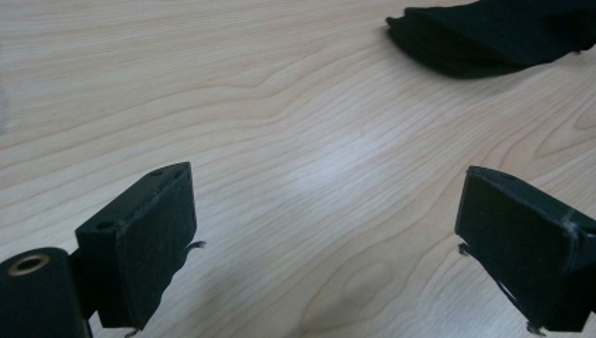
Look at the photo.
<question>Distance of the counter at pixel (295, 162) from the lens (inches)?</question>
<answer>5.9 in</answer>
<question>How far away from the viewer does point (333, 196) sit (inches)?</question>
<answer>5.6 in</answer>
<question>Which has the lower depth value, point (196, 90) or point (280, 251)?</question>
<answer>point (280, 251)</answer>
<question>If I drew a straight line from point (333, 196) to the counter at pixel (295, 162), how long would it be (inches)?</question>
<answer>1.0 in</answer>
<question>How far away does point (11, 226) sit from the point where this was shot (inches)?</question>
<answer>4.6 in</answer>
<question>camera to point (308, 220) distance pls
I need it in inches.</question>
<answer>5.3 in</answer>
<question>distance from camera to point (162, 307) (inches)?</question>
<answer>4.2 in</answer>
